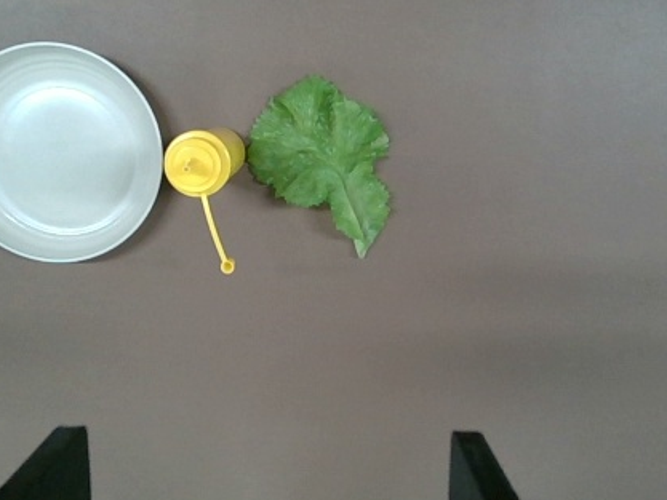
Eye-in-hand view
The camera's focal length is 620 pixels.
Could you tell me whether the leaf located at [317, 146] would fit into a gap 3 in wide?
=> Nope
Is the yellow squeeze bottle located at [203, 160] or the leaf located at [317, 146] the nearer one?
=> The yellow squeeze bottle, it seems.
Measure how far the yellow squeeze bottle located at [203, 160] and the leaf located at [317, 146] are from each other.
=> roughly 16.4 cm
